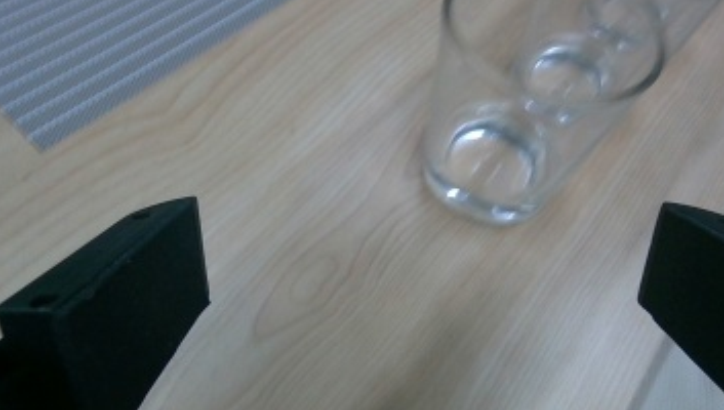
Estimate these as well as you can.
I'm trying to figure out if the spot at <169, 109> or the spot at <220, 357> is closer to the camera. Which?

spot at <220, 357>

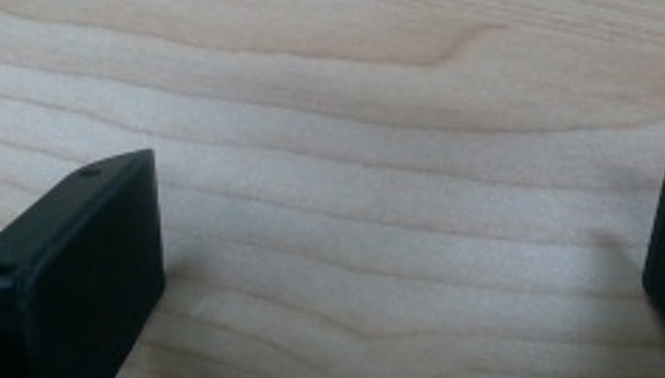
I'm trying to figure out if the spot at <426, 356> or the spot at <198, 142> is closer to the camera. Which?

spot at <426, 356>

